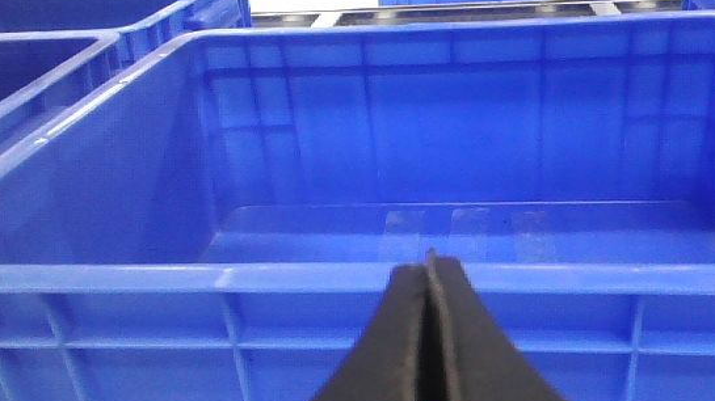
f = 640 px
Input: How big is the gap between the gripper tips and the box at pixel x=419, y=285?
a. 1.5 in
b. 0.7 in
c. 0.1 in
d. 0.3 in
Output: b
